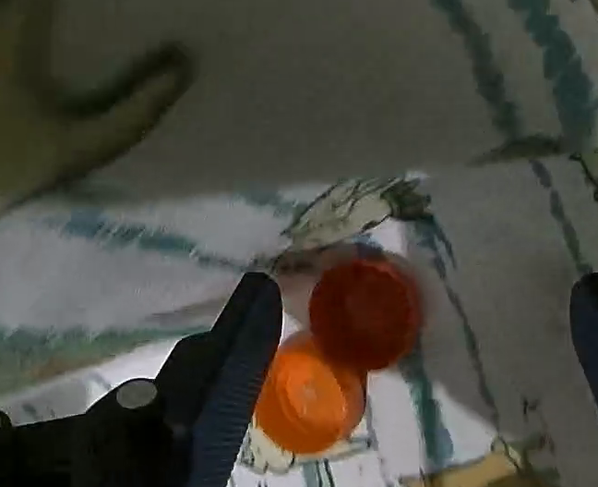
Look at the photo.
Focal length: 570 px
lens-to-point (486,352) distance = 0.14 meters.
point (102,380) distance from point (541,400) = 0.15 meters.
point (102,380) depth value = 0.20 meters.
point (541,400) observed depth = 0.13 meters.
